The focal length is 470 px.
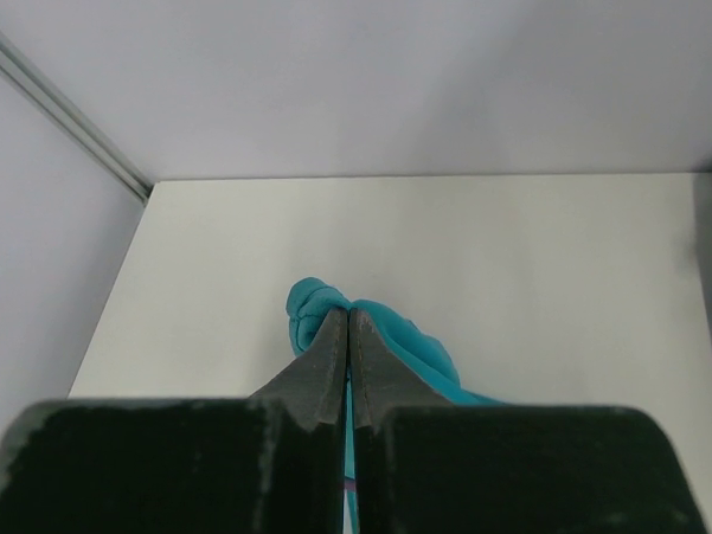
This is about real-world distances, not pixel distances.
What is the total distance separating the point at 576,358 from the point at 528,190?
24.5cm

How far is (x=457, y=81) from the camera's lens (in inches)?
21.43

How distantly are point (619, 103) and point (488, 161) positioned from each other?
175 mm

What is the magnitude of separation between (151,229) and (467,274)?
1.780 ft

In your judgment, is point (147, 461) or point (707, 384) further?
point (707, 384)

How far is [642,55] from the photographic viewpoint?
476 mm

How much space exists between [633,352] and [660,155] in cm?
26.2

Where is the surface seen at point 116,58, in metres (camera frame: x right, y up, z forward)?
(-0.314, 0.274, 0.600)

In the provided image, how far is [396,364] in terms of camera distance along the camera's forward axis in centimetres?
9.8

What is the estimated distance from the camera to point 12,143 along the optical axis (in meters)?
0.643

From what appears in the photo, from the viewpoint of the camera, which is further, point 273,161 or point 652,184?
point 273,161

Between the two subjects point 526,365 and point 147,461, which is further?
point 526,365

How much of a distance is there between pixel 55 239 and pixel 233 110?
35.3cm

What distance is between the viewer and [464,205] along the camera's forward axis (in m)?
0.670

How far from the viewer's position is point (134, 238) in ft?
2.630

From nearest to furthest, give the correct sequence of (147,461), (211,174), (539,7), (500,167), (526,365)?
(147,461), (539,7), (526,365), (500,167), (211,174)

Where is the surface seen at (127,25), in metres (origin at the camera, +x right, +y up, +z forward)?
(-0.274, 0.290, 0.548)

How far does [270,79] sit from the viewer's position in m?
0.590

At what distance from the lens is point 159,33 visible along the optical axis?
0.553 meters

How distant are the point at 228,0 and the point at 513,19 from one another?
0.302 meters

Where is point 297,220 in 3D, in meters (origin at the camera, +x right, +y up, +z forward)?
(-0.092, 0.073, 0.732)

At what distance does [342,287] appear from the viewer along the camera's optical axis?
25.94 inches

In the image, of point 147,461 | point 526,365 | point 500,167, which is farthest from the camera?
point 500,167
